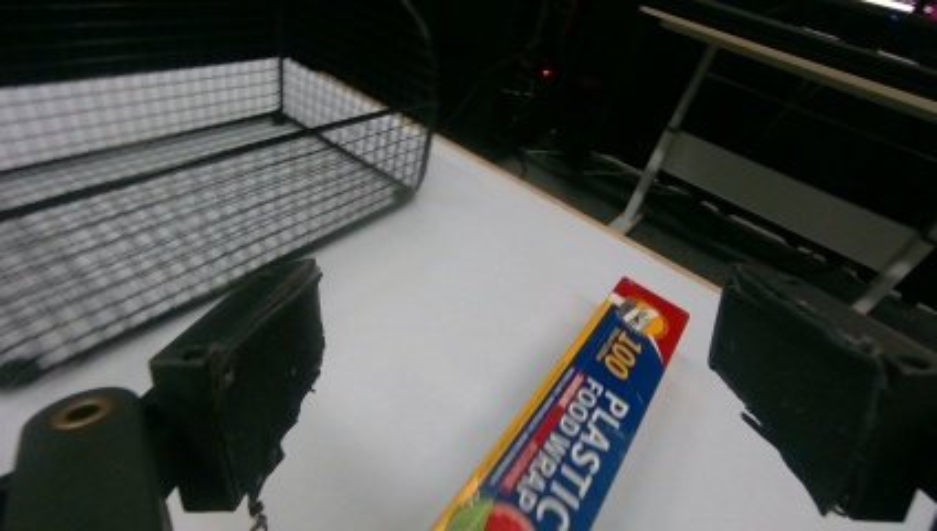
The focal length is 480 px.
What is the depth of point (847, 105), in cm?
156.3
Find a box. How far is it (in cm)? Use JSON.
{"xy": [542, 481], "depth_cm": 20.9}
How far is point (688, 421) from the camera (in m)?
0.325
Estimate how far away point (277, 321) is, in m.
0.075
